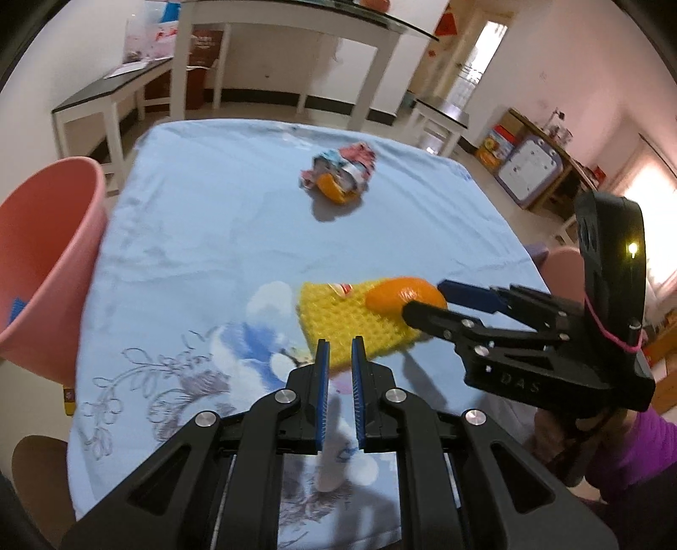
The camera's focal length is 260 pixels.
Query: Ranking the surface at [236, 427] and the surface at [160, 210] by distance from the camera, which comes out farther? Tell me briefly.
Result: The surface at [160, 210] is farther.
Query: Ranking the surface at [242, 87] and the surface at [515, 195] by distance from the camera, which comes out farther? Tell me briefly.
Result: The surface at [515, 195] is farther.
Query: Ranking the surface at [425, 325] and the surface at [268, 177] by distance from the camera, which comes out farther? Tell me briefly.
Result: The surface at [268, 177] is farther.
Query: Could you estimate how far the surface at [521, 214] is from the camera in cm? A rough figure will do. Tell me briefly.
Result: Around 193 cm.
